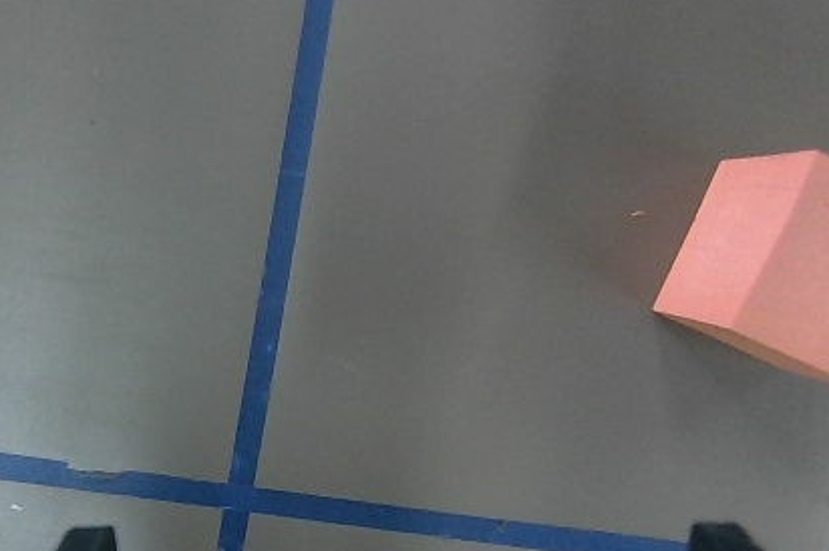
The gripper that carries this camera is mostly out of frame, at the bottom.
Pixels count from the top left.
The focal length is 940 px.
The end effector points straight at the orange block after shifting 13 cm to the right and 3 cm up.
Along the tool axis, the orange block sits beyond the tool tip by 15 cm.
